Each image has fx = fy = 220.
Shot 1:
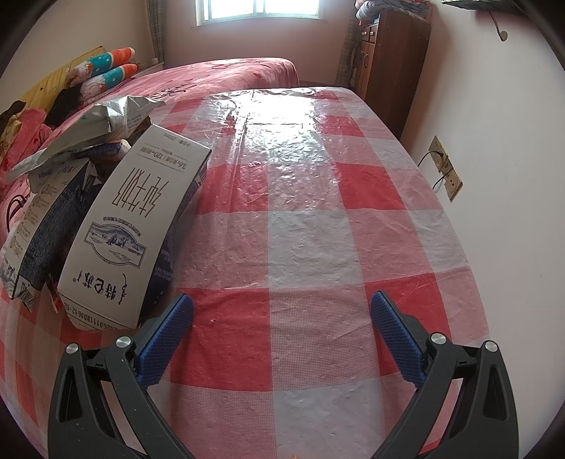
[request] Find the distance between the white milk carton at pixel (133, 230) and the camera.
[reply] approx. 97 millimeters
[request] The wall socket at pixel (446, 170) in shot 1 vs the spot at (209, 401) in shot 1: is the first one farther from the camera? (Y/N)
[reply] Y
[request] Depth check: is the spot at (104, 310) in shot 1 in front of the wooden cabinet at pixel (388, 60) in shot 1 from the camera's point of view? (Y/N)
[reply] Y
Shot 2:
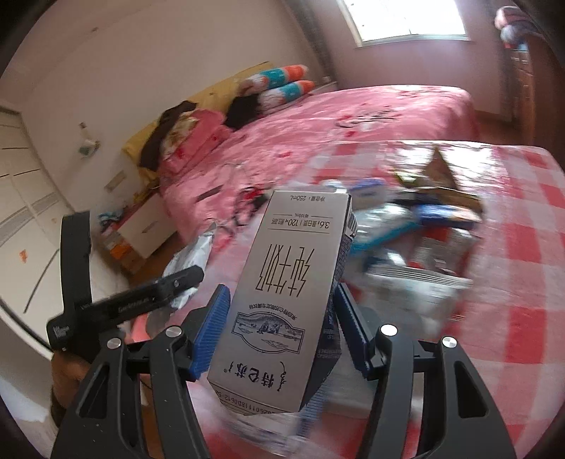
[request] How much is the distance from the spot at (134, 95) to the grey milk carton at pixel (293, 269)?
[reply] approx. 2399 millimeters
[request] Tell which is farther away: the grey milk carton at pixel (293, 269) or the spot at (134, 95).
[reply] the spot at (134, 95)
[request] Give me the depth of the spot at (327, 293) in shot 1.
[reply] approx. 117 millimeters
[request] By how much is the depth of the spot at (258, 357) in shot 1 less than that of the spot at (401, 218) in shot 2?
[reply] 119 millimeters
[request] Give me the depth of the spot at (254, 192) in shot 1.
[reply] approx. 163 millimeters
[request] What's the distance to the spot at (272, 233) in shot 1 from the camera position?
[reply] approx. 140 millimeters
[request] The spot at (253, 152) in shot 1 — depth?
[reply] approx. 195 millimeters
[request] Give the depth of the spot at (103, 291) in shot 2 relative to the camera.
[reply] approx. 1216 millimeters
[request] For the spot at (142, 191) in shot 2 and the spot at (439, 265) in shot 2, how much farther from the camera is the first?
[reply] approx. 1477 millimeters
